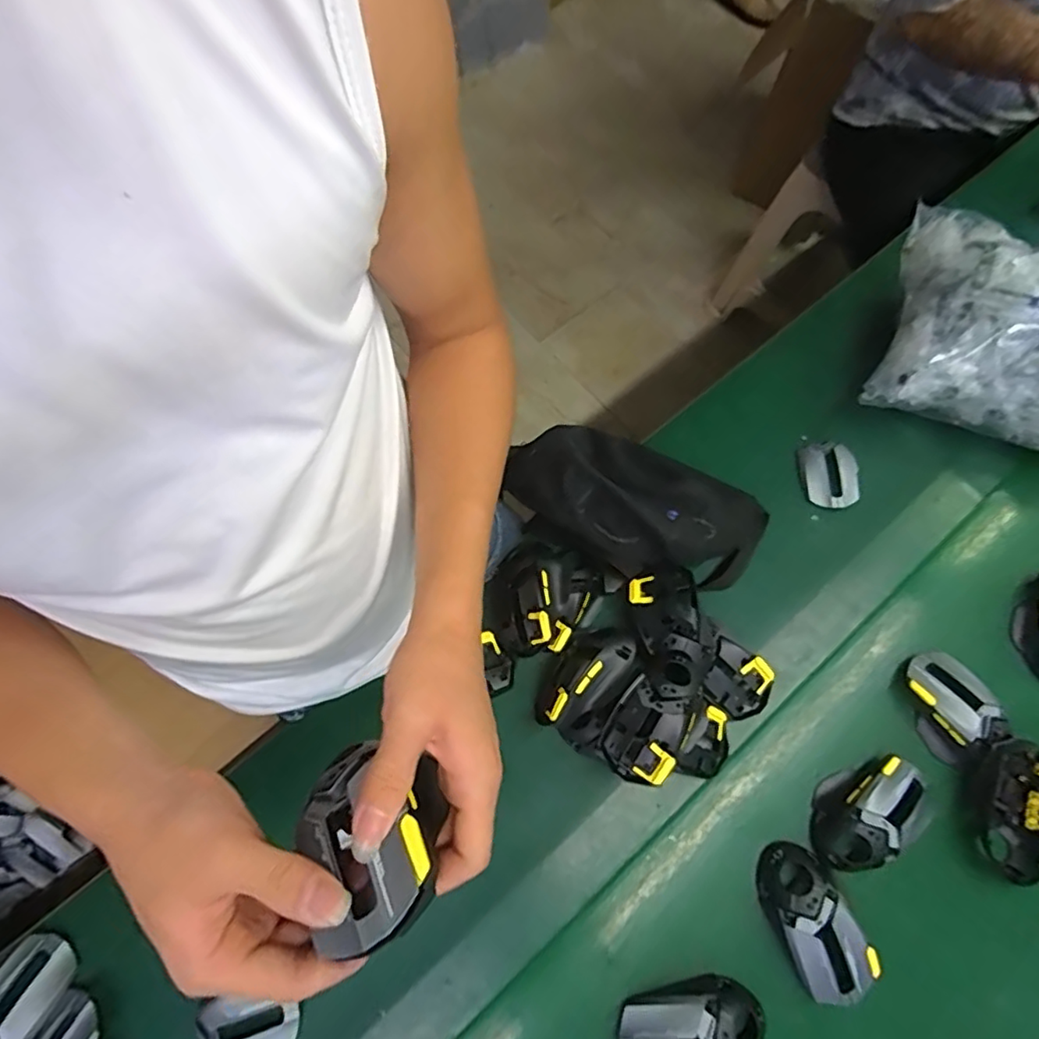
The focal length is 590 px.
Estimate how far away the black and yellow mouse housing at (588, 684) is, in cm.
55.7
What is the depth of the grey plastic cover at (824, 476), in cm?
67.2
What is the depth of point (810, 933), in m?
0.485
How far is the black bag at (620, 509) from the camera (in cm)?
62.2
